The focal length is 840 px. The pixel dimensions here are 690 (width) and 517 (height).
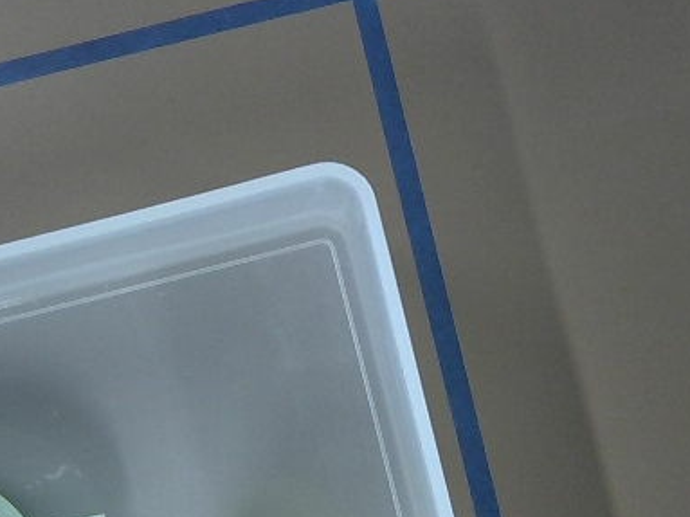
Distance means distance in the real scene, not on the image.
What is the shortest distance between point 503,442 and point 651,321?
7.8 centimetres

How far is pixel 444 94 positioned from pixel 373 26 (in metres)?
0.041

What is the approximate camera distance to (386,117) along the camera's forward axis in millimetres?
352

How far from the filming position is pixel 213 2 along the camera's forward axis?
35.4cm

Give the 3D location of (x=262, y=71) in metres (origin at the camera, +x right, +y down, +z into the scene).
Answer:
(-0.035, -0.079, 0.352)

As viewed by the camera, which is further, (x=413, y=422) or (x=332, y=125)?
(x=332, y=125)

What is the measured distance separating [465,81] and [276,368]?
143mm

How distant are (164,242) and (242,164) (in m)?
0.060

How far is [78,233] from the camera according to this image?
248mm

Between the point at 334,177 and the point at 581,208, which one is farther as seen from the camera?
the point at 581,208

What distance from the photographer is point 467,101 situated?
1.155 ft

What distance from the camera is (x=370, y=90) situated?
352 millimetres

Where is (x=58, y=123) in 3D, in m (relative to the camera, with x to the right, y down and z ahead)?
(-0.121, -0.057, 0.352)

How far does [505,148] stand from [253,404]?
14.9cm

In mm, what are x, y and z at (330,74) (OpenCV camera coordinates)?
(-6, -77, 352)

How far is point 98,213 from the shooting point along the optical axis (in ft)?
1.150

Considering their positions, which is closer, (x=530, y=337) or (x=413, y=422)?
(x=413, y=422)

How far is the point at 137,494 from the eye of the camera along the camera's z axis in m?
0.345

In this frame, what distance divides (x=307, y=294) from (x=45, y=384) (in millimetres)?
116

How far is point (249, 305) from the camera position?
0.347m

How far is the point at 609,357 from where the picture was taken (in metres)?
0.348
